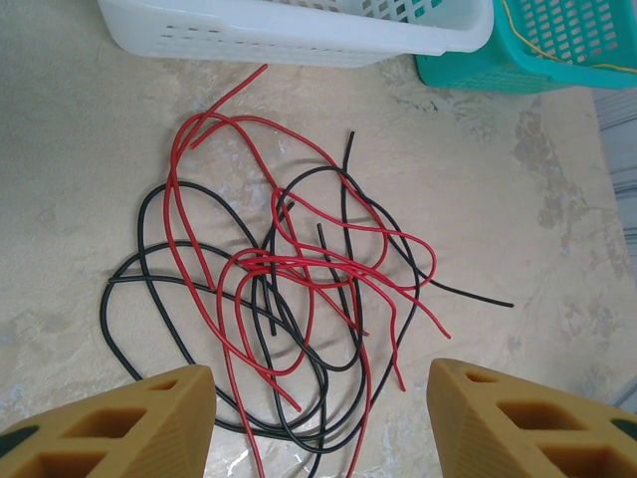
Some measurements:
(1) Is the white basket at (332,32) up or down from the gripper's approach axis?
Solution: It's up.
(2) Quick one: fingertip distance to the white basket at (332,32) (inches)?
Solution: Around 6.4 in, I'd say.
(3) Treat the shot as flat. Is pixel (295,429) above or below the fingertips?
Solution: Pixel (295,429) appears below the fingertips in the shot.
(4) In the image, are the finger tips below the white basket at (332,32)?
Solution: Yes.
